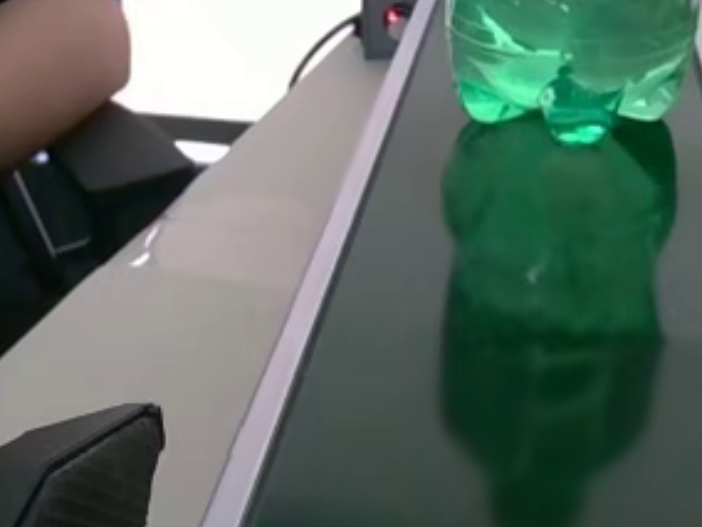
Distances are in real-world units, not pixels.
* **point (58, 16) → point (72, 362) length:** 384 mm.
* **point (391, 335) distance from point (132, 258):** 186 mm.
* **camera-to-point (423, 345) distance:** 167 mm.
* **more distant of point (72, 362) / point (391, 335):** Point (72, 362).
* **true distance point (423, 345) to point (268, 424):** 33 mm.
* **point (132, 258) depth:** 337 mm.
